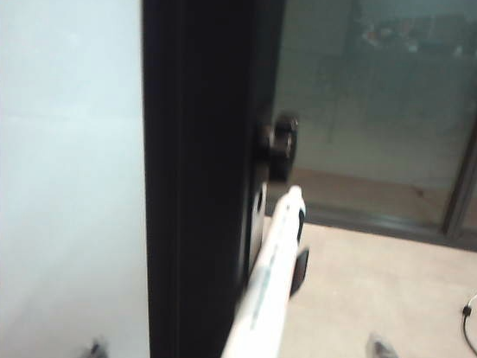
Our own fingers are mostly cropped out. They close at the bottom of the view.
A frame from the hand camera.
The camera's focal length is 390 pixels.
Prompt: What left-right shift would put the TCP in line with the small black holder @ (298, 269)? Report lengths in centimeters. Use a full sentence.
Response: To line the gripper up with the small black holder @ (298, 269), it needs to move 1.7cm right.

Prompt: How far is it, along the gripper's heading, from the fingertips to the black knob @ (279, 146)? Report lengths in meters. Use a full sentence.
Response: Ignoring sideways offset, the black knob @ (279, 146) is ahead of the fingertips along the approach axis by 0.044m.

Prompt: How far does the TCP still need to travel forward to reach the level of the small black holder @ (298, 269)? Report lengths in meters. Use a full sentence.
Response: The approach-axis offset between the TCP and the small black holder @ (298, 269) is 0.051m.

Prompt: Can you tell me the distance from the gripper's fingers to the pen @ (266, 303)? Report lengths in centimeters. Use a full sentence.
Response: The straight-line distance between the gripper tips and the pen @ (266, 303) is 2.4cm.

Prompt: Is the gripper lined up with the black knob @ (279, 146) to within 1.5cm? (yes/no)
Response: No

